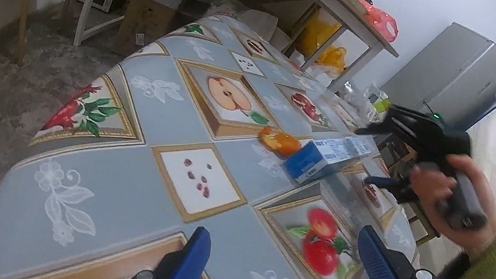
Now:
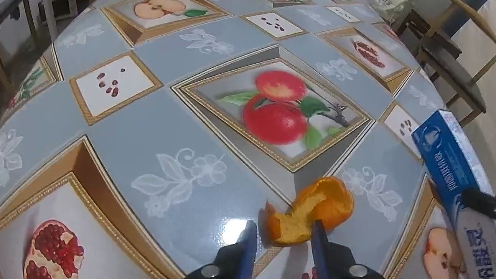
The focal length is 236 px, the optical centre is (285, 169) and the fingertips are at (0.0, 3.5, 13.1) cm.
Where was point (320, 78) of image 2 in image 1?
[344, 219]
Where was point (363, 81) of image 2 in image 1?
[367, 222]
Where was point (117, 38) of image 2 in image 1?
[197, 117]
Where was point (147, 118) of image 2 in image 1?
[239, 234]
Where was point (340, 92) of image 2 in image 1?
[355, 233]
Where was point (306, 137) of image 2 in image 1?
[338, 270]
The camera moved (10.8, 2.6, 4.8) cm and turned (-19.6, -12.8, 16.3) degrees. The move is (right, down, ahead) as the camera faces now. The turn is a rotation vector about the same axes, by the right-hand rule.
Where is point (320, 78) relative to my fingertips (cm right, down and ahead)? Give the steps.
Match in image 1: (344, 219)
Lens distortion: small
Corrected for the turn = (344, 219) rotated by (19.6, 12.8, -16.3) degrees = (405, 111)
Shift in x = 405 - 320 = 85 px
Pixels from centre = 405 - 285 = 120 px
Depth = (focal length * move right - pixels from centre * move ahead) / shift = (236 * 10.8 - 120 * 4.8) / 85 = (2548.8 - 576) / 85 = 1972.8 / 85 = 23.2 cm
Right of the camera ~ 3.7 cm
Down from the camera ~ -9.5 cm
From the fingertips = (right, down, depth) - fingertips = (3.7, -9.5, 23.2) - (0.0, 3.5, 13.1) = (3.7, -13.0, 10.1) cm
Between the fingers? no
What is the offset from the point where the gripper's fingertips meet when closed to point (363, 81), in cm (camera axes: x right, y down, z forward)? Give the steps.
Match in image 1: (367, 222)
Lens distortion: significant, but it mostly cancels in the depth
Corrected for the turn = (367, 222) rotated by (19.6, 12.8, -16.3) degrees = (433, 106)
Shift in x = 433 - 363 = 70 px
Pixels from centre = 433 - 285 = 148 px
Depth = (focal length * move right - pixels from centre * move ahead) / shift = (236 * 10.8 - 148 * 4.8) / 70 = (2548.8 - 710.4) / 70 = 1838.4 / 70 = 26.3 cm
Right of the camera ~ 9.5 cm
Down from the camera ~ -10.7 cm
From the fingertips = (right, down, depth) - fingertips = (9.5, -10.7, 26.3) - (0.0, 3.5, 13.1) = (9.5, -14.2, 13.2) cm
Between the fingers? no
